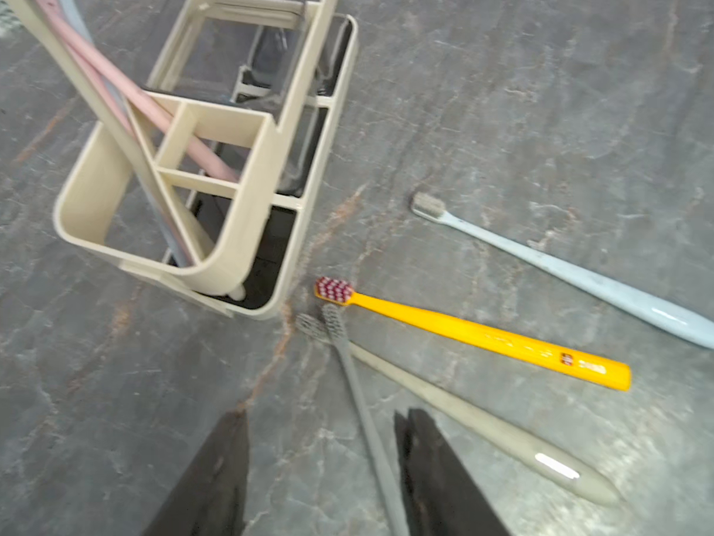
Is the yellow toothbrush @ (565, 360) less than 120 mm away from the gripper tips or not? No.
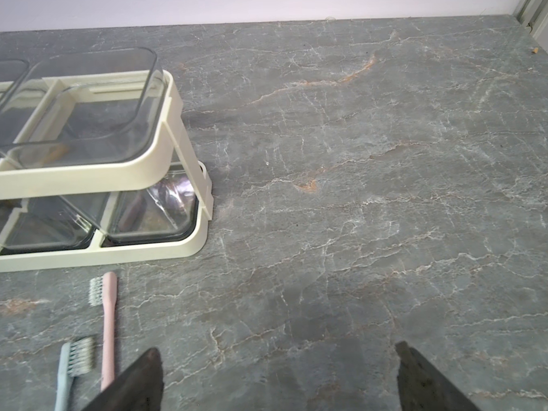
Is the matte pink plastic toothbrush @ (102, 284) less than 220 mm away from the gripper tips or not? Yes.
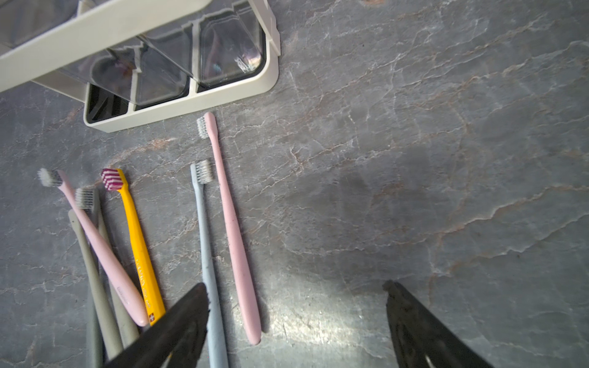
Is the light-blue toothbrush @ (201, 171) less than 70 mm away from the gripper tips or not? No.
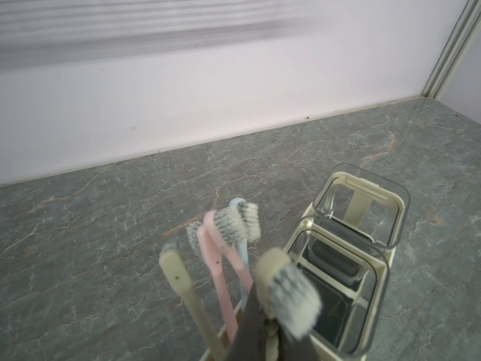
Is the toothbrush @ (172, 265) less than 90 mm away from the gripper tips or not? Yes.
